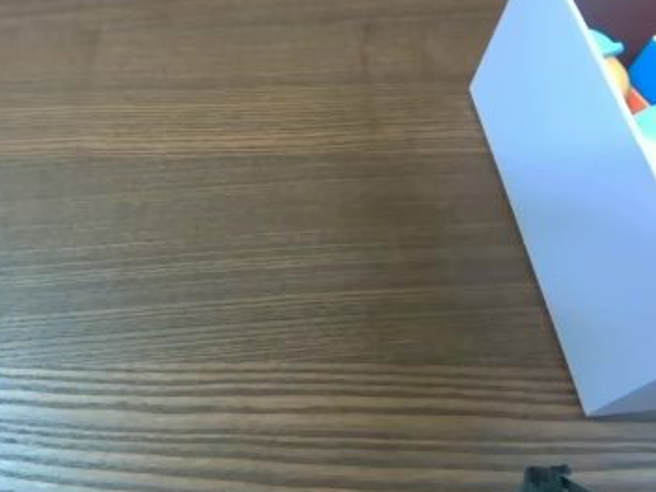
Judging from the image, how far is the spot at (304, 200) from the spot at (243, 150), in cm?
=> approx 4.6 cm
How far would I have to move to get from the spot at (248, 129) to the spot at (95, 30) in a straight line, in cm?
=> Best guess: 12.5 cm.
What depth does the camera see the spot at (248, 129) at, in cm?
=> About 33.5 cm.
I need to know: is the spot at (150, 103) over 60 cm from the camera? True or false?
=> false
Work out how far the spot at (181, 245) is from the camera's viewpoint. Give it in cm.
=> Looks like 29.3 cm.
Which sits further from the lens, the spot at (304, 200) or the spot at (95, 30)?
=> The spot at (95, 30), I'd say.
